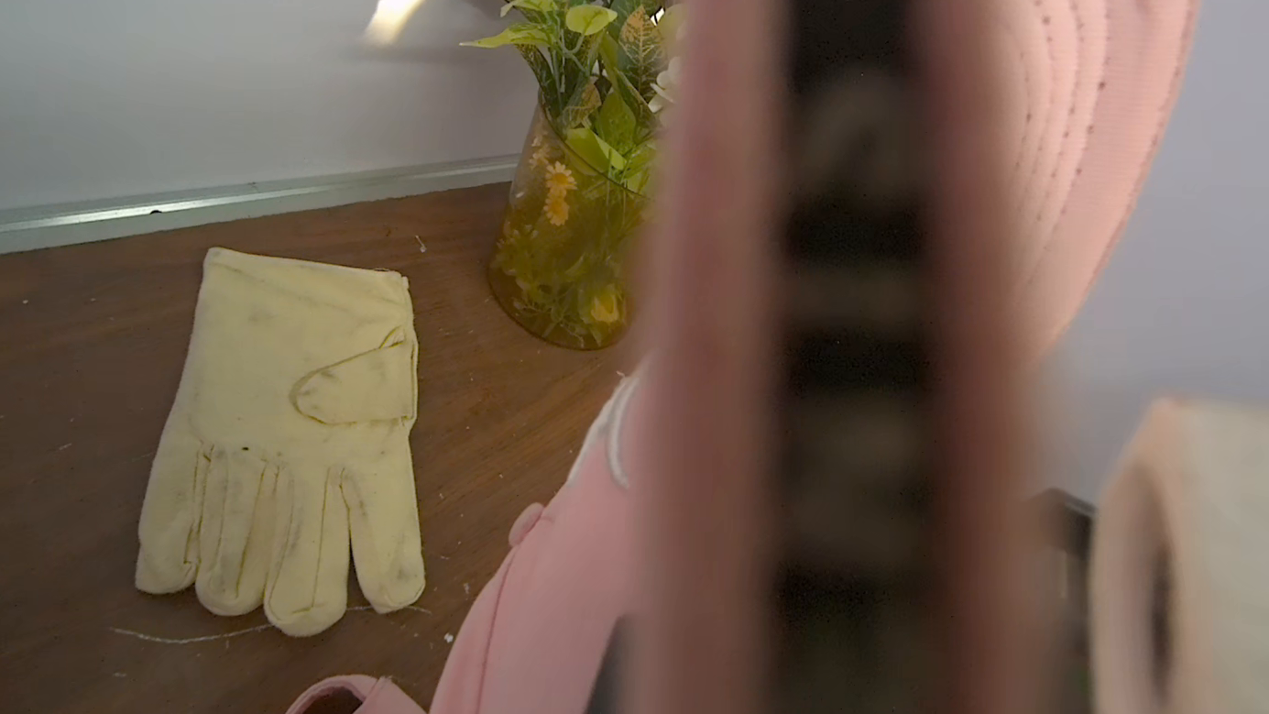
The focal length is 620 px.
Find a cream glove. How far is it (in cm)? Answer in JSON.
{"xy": [278, 485], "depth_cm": 34.3}
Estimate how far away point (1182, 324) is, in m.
0.491
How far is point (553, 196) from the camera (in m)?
0.467
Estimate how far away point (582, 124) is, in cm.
44.0
